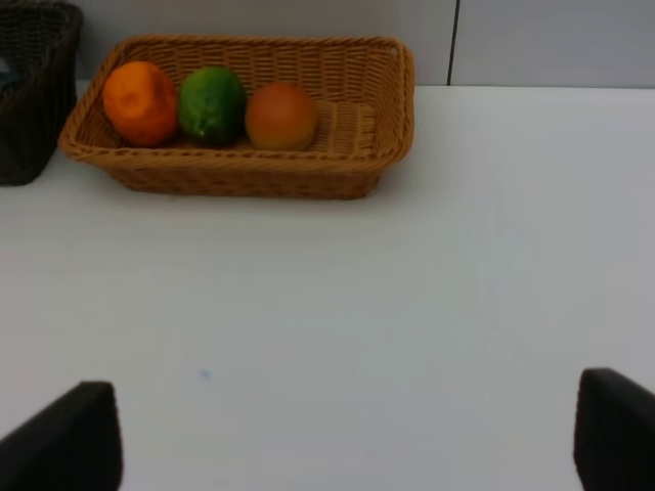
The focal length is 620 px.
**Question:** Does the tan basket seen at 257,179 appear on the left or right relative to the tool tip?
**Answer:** left

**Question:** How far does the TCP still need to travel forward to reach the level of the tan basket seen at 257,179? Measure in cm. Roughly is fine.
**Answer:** 41

